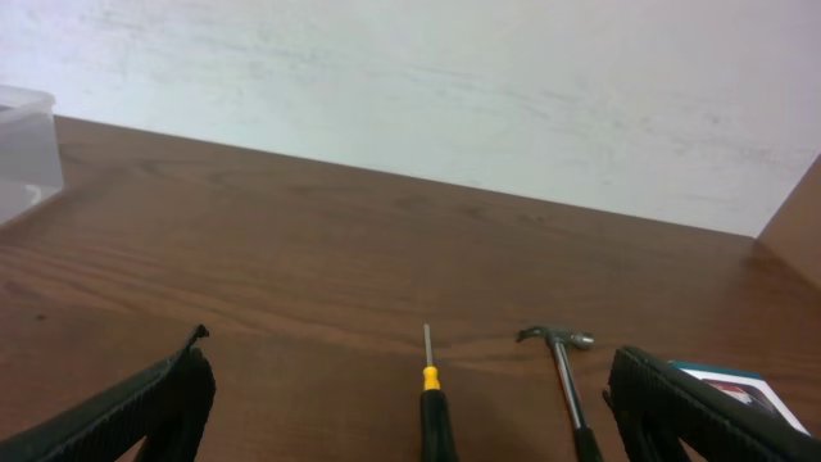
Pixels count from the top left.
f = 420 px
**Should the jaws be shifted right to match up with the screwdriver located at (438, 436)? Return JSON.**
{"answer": true}

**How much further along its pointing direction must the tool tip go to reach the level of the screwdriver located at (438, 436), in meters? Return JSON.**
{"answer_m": 0.102}

